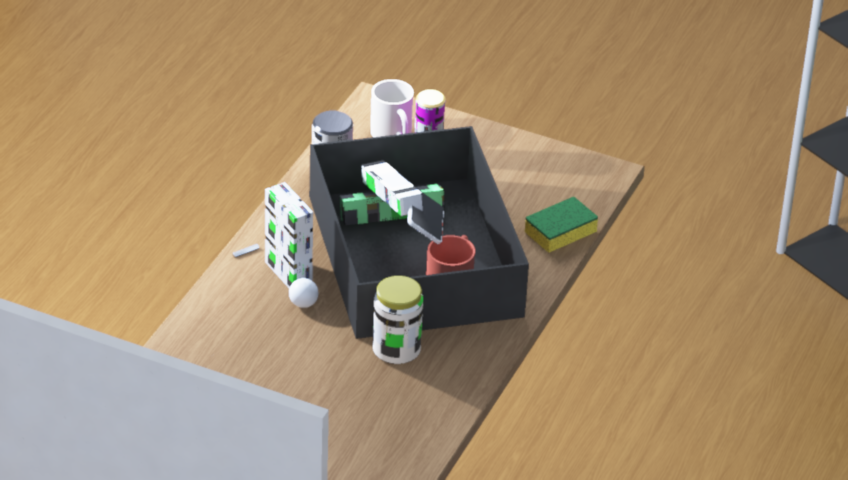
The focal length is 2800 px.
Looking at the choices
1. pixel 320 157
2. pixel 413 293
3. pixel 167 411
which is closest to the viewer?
pixel 167 411

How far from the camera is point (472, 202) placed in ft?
16.726

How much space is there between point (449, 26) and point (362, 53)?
10.05 inches

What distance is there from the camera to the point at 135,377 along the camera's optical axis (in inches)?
157.20

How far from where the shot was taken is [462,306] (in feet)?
15.775

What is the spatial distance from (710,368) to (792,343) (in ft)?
0.692

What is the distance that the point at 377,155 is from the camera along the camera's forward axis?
506.9 centimetres

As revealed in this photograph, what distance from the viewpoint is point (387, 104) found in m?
5.176

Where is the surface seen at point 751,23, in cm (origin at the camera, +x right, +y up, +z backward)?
(84.1, 55.6, -720.6)

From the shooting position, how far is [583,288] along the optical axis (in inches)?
250.25

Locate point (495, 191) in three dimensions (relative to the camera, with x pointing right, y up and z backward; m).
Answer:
(0.126, 0.085, -4.943)

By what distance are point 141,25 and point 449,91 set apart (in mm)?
816

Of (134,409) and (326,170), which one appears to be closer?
(134,409)

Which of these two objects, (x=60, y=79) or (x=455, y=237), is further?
(x=60, y=79)

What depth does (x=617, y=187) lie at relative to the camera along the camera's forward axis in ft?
16.907

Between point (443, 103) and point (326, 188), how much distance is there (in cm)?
32.3

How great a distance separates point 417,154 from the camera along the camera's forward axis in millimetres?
5089
